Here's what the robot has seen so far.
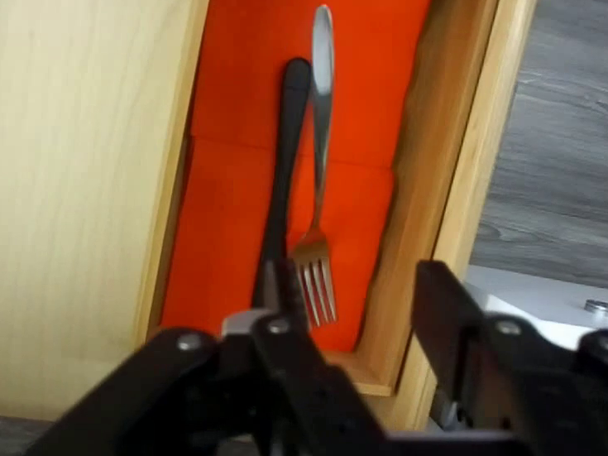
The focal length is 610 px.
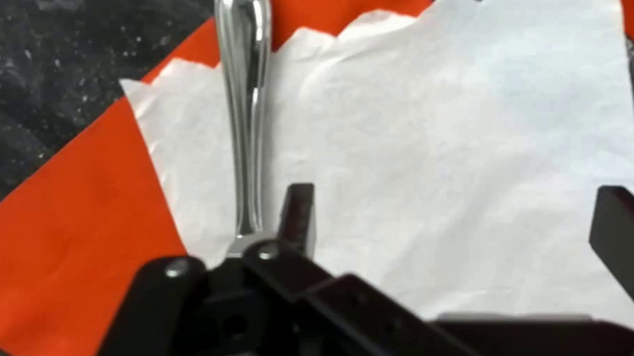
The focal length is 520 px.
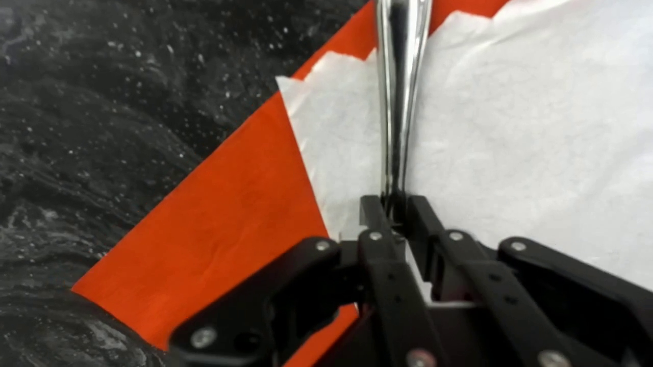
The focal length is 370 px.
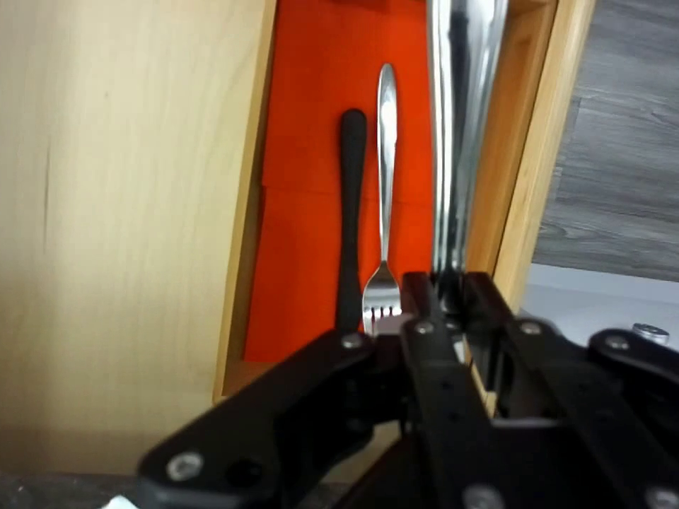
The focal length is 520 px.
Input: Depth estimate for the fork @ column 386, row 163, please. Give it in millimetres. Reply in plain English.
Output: The camera is 333 millimetres from the fork @ column 386, row 163.
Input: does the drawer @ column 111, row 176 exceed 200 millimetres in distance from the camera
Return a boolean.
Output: true
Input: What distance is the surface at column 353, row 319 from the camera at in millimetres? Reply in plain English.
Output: Close to 355 millimetres.
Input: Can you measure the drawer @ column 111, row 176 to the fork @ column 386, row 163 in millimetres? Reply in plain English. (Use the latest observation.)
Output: Estimated: 172 millimetres.
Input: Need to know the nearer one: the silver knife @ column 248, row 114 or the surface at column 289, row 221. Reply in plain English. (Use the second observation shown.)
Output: Looks like the surface at column 289, row 221.
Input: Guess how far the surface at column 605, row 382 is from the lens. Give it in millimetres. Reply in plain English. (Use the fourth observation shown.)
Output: About 98 millimetres.
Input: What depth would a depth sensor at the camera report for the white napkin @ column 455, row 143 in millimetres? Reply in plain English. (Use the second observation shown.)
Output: Approximately 207 millimetres.
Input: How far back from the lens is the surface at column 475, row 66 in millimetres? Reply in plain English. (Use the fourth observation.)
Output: Its depth is about 135 millimetres.
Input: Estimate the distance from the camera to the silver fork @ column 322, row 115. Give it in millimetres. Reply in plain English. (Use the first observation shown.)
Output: The depth is 355 millimetres.
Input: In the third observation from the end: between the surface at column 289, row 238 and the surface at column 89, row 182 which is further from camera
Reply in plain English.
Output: The surface at column 89, row 182.
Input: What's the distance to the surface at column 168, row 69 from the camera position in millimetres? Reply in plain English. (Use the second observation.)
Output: 207 millimetres from the camera.
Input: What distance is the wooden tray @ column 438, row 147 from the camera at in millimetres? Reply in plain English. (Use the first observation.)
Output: About 354 millimetres.
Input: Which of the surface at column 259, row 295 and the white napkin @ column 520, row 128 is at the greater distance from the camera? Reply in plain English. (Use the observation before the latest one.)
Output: Probably the white napkin @ column 520, row 128.
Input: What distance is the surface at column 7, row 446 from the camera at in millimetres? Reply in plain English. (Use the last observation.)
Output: Somewhere near 357 millimetres.
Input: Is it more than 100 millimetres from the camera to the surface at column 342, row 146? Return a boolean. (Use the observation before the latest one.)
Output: true
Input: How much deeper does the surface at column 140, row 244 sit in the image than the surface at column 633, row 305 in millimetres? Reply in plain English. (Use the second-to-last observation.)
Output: The surface at column 140, row 244 is 77 millimetres farther back.
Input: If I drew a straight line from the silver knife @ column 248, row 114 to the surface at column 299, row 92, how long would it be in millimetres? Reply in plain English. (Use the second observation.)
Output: About 22 millimetres.
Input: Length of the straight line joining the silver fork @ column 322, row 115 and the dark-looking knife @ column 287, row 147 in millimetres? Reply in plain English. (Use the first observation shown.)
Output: It's about 28 millimetres.
